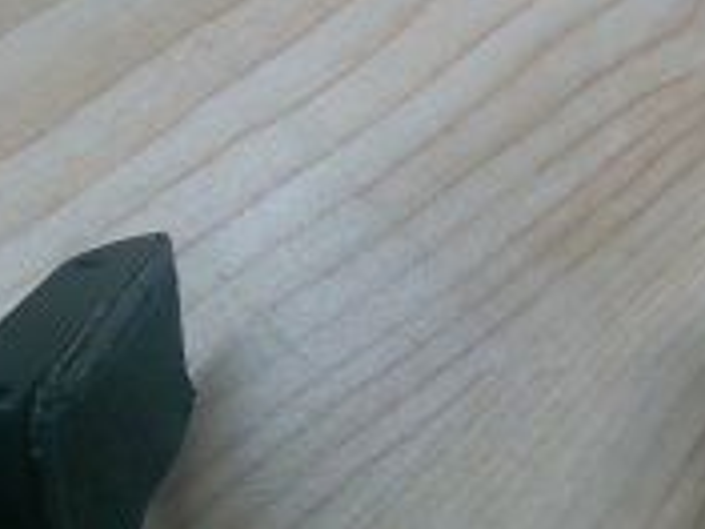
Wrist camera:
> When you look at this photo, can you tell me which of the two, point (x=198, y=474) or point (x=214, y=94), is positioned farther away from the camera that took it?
Point (x=214, y=94).
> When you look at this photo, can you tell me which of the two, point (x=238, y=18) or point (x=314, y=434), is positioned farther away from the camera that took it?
Point (x=238, y=18).
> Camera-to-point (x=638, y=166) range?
0.120 m.
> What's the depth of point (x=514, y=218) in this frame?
0.117 m.
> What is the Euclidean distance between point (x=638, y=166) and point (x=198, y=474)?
0.072 m.
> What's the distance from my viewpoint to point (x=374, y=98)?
0.127 m.
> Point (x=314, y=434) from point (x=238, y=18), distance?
0.067 m.
